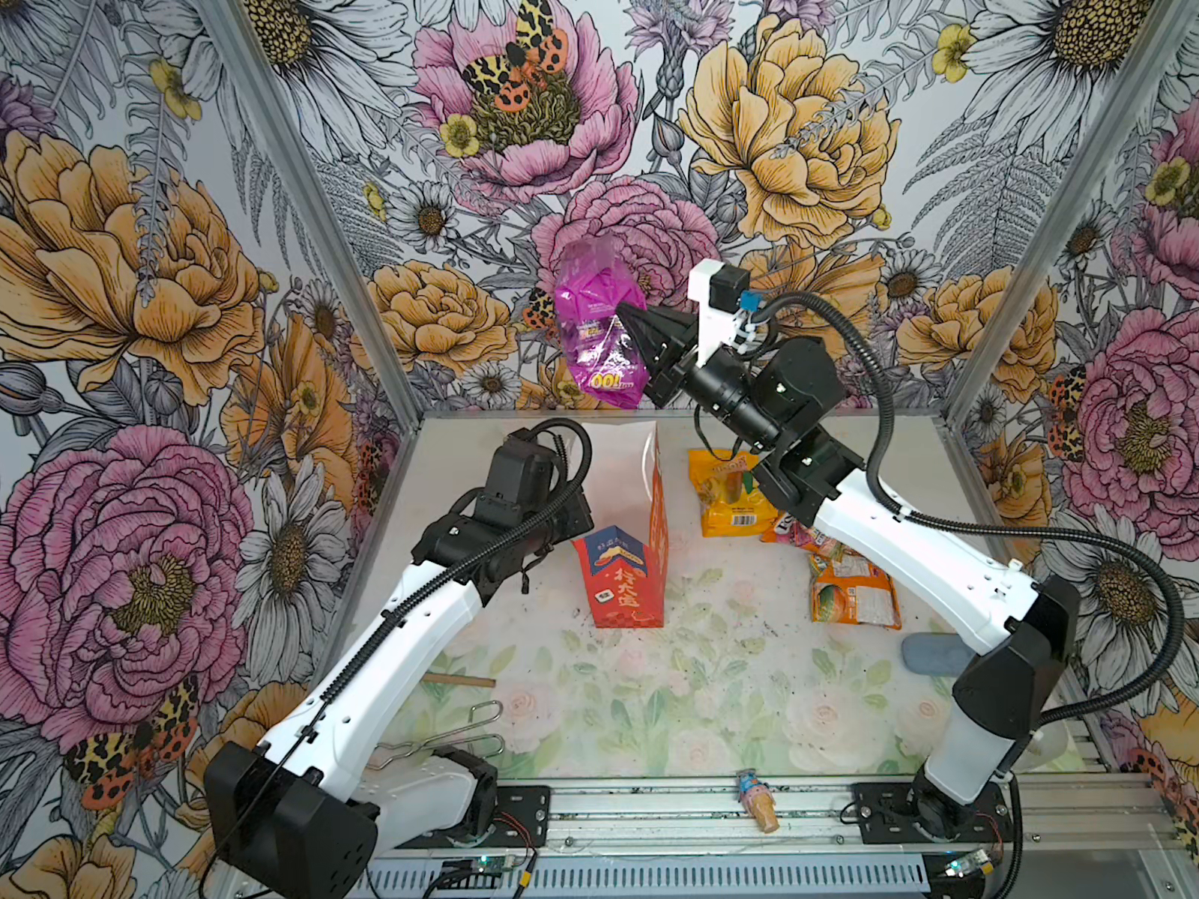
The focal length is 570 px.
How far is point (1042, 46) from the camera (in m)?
0.773
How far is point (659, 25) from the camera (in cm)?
75.6
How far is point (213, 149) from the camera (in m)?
0.745
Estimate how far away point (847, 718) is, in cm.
84.1
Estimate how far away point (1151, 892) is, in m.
0.714
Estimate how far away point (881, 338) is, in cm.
113.1
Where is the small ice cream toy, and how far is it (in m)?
(758, 799), 0.744 m
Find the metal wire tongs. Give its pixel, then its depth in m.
(429, 742), 0.814 m
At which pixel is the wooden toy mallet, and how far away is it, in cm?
(431, 677), 87.4 cm
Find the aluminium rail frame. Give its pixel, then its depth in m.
(786, 838), 0.748 m
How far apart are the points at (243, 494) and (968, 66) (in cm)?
115.8
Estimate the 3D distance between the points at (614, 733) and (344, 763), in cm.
48.2
